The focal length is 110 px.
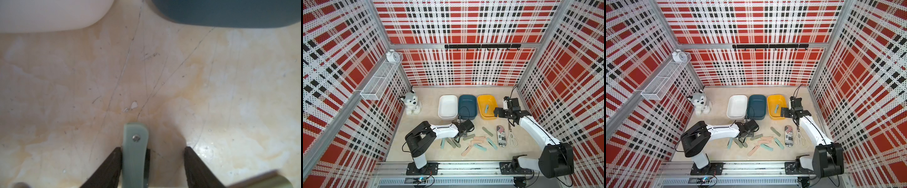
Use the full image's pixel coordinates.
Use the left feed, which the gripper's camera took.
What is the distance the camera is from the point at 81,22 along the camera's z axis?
0.272 feet

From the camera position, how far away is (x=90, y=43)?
3.82 inches

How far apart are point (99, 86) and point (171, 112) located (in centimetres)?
7.0

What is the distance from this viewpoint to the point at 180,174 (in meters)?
0.098

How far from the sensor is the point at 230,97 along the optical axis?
3.78 inches

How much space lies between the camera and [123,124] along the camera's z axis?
3.86 inches

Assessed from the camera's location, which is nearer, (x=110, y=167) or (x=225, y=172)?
(x=110, y=167)

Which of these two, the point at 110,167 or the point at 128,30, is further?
the point at 128,30

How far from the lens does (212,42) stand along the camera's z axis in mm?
95

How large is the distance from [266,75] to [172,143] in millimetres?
103

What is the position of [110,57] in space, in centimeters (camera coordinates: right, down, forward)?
(-3.8, -3.0, 9.7)

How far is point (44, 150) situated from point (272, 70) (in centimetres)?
22.2

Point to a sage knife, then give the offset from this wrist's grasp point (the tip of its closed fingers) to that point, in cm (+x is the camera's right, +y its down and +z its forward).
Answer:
[135, 155], offset (-1.4, 0.0, -0.5)

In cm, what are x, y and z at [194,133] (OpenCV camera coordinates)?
(3.9, 3.5, 9.7)

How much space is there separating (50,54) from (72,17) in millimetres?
48

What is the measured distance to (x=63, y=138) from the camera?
9.9 cm

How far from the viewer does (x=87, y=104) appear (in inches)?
3.87
